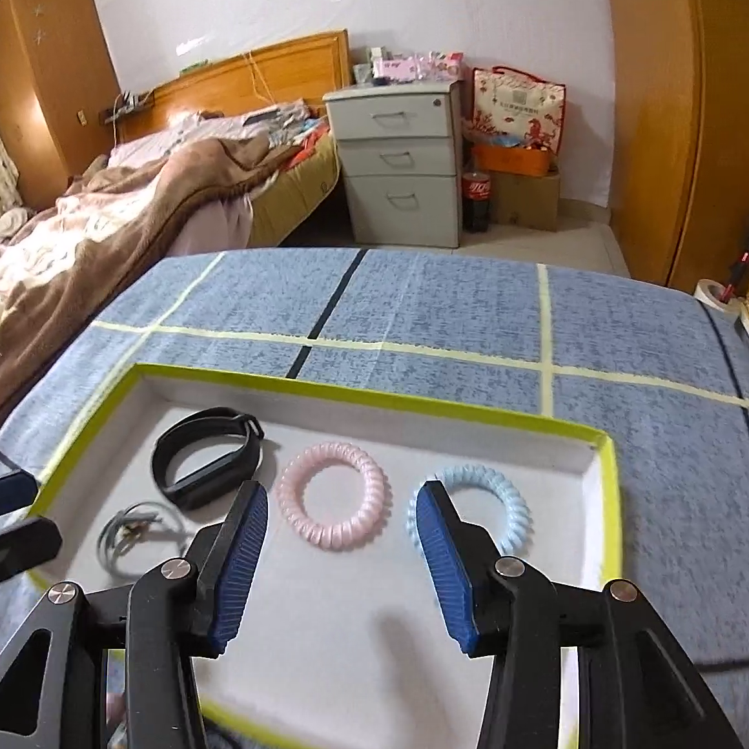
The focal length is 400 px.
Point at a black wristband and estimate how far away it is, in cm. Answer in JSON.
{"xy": [221, 476], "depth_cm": 18.6}
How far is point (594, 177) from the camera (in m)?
1.200
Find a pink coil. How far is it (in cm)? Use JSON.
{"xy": [350, 531], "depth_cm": 16.7}
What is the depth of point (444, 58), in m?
1.016
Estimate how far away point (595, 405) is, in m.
0.193
